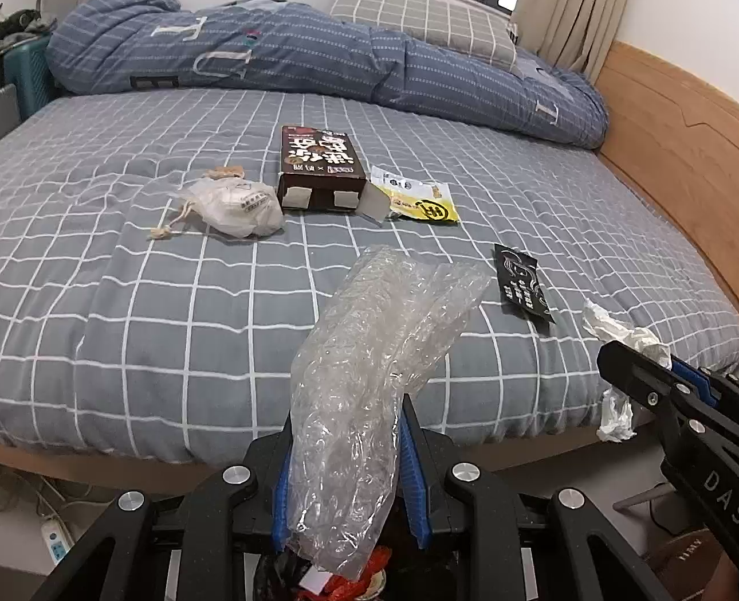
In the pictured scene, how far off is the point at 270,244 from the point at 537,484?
0.837 m

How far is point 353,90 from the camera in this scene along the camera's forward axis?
31.72 inches

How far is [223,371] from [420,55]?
0.926 m

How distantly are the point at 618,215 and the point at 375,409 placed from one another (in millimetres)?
896

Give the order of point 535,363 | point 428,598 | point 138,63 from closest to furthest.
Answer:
point 535,363 → point 428,598 → point 138,63

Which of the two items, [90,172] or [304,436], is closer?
[304,436]

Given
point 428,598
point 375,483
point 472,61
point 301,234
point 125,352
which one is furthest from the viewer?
point 472,61

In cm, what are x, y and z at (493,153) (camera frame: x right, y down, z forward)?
(29.7, -35.1, 75.5)

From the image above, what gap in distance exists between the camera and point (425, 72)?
79.1 centimetres

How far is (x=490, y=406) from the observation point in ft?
0.870

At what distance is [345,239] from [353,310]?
0.754 ft

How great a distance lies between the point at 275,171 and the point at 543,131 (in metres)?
1.013

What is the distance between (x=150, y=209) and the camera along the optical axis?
304mm

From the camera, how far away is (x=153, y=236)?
0.272 metres

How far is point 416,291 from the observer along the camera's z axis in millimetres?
141

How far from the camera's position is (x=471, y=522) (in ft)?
0.195

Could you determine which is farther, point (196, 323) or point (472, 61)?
point (472, 61)

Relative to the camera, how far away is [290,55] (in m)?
0.703

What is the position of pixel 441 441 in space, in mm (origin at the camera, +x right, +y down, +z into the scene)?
(20, 38, 89)

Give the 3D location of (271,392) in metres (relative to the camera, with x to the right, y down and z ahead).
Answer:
(-0.065, 0.061, 0.223)

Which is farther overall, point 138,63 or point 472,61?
point 472,61

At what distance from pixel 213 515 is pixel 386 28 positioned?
1168 millimetres

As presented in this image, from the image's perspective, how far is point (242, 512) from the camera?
0.203ft
